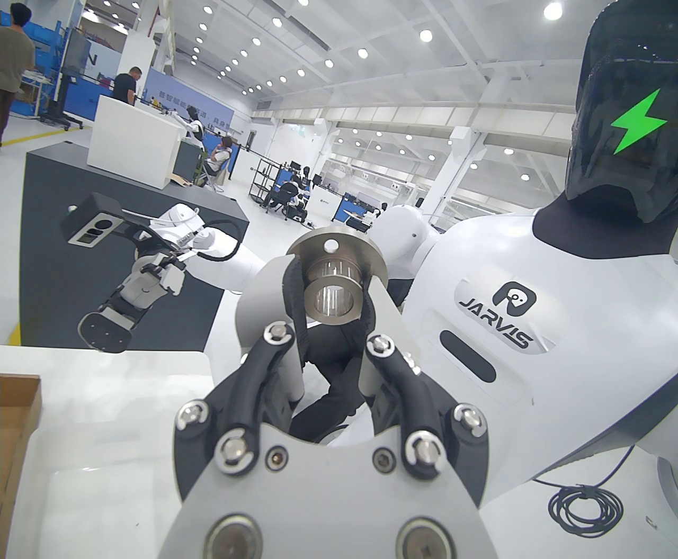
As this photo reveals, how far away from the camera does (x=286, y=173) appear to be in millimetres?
5249

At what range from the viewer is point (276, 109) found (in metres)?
6.670

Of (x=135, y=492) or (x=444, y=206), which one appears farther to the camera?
(x=444, y=206)

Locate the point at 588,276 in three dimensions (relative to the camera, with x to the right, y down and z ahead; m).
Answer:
(0.242, -0.007, 0.223)

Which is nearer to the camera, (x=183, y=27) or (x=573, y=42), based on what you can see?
(x=573, y=42)

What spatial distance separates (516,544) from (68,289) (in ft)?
7.978

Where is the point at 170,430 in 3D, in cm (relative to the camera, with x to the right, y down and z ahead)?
(-29.5, 27.1, 44.9)

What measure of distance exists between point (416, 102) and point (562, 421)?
7038 millimetres

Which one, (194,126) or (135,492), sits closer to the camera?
(135,492)

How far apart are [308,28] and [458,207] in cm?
480.5

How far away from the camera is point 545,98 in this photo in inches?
146.10

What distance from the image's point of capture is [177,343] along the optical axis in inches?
48.98

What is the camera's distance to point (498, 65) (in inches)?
143.46

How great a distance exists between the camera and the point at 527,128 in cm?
393.8

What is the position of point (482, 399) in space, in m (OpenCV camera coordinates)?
(0.157, 0.121, 0.254)

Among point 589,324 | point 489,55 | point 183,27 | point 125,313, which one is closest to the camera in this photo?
point 589,324

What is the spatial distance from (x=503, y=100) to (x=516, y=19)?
1466mm

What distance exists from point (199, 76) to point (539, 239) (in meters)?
8.441

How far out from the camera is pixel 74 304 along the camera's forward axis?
95.2 centimetres

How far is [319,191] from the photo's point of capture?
640.3cm

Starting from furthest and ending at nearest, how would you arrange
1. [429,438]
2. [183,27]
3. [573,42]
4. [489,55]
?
[183,27] → [489,55] → [573,42] → [429,438]

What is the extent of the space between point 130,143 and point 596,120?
1.194 m

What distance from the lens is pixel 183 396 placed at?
516mm
